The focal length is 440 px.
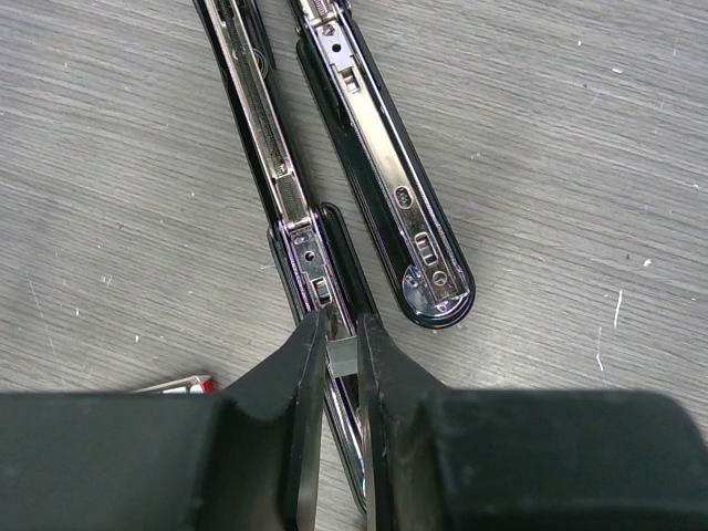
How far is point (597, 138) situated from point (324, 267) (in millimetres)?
142

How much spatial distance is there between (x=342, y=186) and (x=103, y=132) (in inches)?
4.98

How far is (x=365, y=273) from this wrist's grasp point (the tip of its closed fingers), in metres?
0.064

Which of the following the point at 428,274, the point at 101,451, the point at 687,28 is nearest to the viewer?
the point at 101,451

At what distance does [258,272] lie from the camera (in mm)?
214

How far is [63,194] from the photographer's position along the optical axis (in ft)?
0.728

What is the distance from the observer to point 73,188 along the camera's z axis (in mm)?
221

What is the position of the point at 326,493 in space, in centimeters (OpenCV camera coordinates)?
(-1.0, 10.9, 21.1)

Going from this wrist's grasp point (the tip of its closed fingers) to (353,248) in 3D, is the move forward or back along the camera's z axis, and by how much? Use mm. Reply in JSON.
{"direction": "forward", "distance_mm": 60}

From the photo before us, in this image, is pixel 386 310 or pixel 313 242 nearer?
pixel 313 242

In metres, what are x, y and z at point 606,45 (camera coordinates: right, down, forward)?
(0.122, -0.106, 0.202)

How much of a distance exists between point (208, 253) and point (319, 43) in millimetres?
110

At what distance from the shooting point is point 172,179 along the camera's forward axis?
0.714 ft

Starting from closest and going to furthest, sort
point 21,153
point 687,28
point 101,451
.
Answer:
point 101,451 < point 687,28 < point 21,153

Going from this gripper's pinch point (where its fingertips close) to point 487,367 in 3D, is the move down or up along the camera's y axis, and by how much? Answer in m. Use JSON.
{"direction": "down", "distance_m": 0.028}

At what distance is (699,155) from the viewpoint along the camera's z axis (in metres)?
0.199

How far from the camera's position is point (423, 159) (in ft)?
0.683

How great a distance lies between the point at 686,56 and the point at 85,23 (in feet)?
0.965

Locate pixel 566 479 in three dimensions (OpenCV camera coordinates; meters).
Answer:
(0.015, 0.015, 0.030)

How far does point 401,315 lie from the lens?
20.9cm

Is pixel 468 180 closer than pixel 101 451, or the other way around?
pixel 101 451

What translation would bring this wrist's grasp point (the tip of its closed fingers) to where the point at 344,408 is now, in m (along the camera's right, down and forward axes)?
(0.001, 0.045, 0.049)

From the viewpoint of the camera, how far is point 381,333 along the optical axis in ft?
0.400

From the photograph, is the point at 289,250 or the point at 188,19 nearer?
the point at 289,250

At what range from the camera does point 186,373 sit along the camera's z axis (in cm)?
21.7

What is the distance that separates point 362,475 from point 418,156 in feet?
0.501

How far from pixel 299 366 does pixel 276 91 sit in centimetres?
14.5
